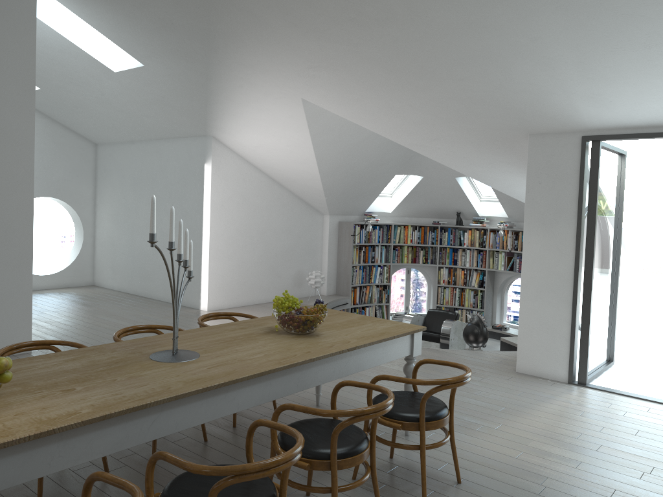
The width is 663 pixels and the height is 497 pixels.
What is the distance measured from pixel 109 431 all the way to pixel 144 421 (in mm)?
157

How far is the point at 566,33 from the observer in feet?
14.3

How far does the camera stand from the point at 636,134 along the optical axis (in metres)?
5.20

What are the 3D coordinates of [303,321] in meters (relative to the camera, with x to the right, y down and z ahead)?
(-0.18, 0.56, 3.59)

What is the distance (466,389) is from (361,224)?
5983 millimetres

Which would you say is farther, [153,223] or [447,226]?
[447,226]

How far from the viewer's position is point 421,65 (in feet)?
17.3

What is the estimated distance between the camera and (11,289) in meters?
5.81

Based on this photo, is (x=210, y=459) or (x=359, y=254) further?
(x=359, y=254)

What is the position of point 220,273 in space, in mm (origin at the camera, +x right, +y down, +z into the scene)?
(-1690, 642, 8737)

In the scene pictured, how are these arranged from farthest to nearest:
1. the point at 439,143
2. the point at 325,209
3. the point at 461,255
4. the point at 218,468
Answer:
the point at 461,255
the point at 325,209
the point at 439,143
the point at 218,468

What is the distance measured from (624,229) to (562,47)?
62.3 feet

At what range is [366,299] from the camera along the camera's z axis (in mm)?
10855

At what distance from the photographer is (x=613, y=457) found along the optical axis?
392 cm

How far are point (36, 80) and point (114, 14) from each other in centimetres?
319

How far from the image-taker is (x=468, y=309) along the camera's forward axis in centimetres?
1089

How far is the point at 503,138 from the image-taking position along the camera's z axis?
239 inches

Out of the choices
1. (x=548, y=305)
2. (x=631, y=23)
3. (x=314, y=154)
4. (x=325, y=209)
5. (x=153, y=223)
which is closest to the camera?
(x=153, y=223)

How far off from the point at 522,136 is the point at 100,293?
7.38m

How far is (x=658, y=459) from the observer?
3924 millimetres

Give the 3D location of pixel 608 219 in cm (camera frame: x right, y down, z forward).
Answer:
(616, -26, 1276)

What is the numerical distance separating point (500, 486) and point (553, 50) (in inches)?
129

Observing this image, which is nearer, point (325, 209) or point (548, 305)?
point (548, 305)
